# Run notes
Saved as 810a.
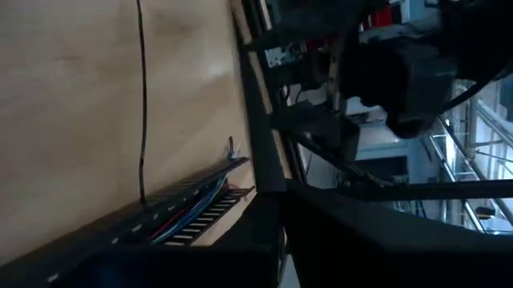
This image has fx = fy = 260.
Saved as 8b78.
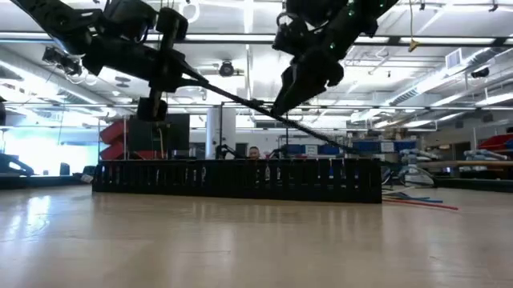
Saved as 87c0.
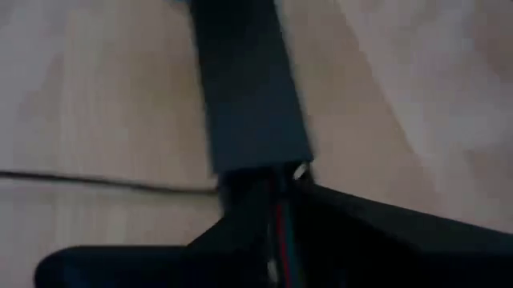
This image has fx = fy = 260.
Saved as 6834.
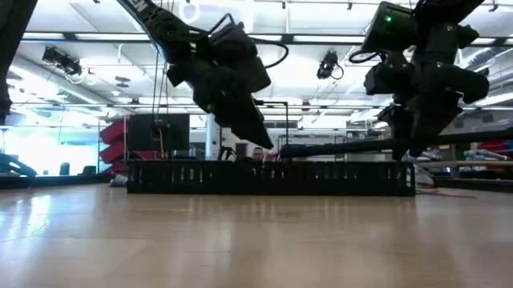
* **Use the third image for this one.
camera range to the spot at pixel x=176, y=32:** 22.9 cm.
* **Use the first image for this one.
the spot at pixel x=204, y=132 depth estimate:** 37.3 cm.
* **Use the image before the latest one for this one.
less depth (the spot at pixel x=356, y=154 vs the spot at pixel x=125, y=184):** The spot at pixel x=125, y=184.
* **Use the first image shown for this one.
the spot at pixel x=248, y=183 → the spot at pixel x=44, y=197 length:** 33.4 cm.
